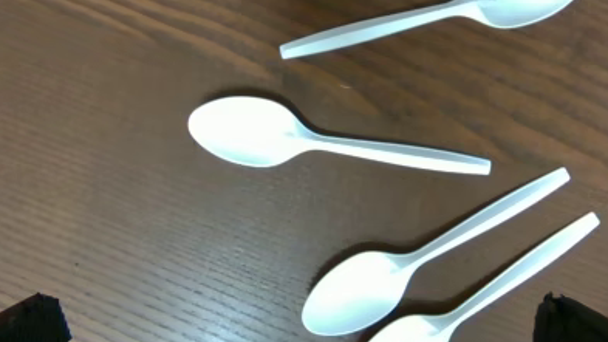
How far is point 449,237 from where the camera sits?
0.938 ft

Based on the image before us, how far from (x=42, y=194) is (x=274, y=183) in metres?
0.135

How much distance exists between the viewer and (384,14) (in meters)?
0.283

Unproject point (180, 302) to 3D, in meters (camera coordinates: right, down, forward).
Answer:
(-0.071, 0.075, 0.290)

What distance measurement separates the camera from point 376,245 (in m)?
0.288

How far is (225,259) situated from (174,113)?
8.8cm

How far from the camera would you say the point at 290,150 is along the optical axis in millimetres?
280

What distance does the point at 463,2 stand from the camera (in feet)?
0.913

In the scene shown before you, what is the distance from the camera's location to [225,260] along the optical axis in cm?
28.9

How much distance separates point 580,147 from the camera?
285 mm

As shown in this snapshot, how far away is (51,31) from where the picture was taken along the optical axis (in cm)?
28.4

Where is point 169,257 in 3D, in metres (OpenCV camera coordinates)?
(-0.077, 0.049, 0.289)

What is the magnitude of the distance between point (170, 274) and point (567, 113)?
0.797ft

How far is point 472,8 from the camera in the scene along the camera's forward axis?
10.95 inches

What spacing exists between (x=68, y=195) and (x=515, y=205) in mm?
255

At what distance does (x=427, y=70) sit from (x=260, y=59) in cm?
9.5

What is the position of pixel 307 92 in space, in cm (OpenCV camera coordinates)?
(0.2, -4.5, 28.5)

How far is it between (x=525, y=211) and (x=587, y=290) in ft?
0.186
